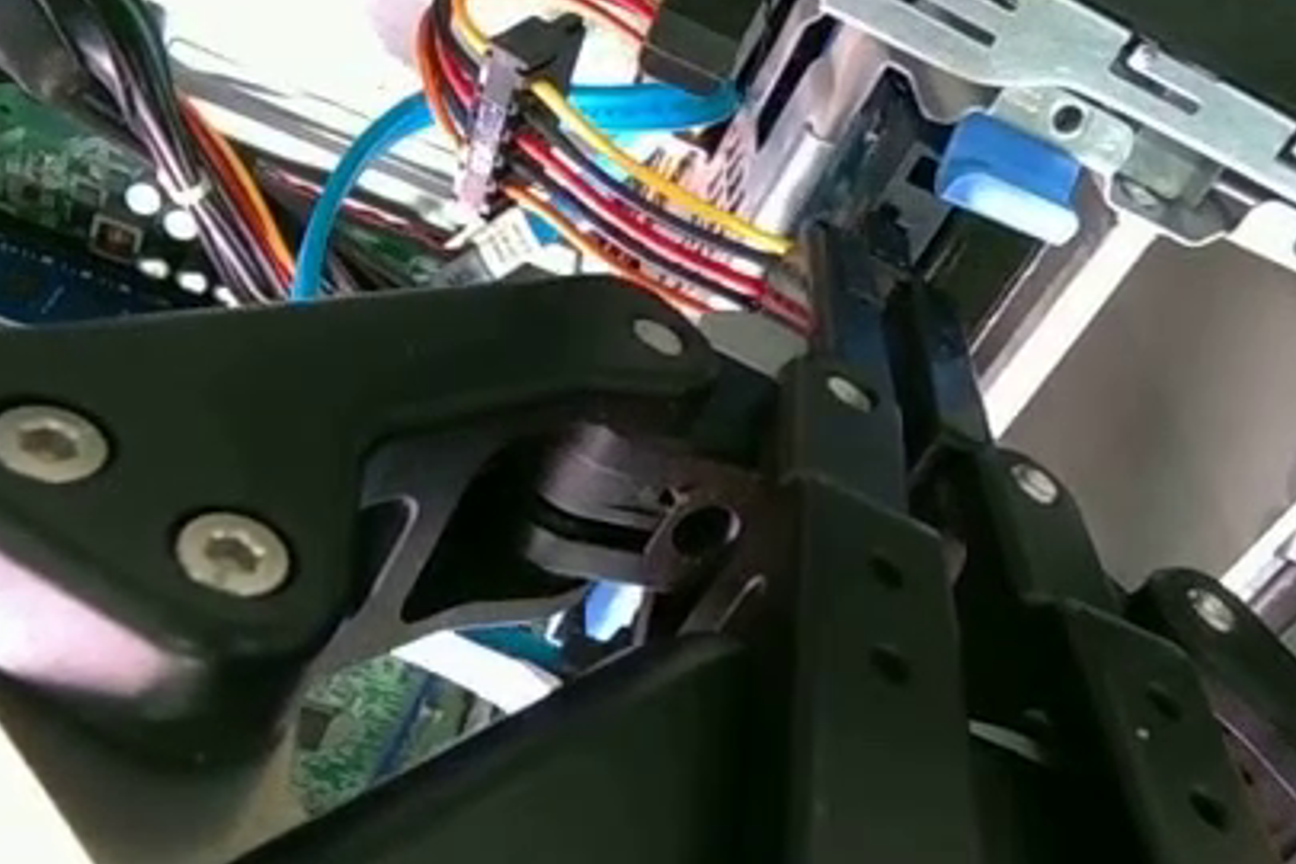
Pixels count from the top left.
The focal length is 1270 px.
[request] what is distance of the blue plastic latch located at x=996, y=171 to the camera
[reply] 143 mm.
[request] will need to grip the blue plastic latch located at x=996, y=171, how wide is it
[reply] 10 mm.
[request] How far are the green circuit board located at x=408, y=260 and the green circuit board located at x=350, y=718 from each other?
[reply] 183 mm.
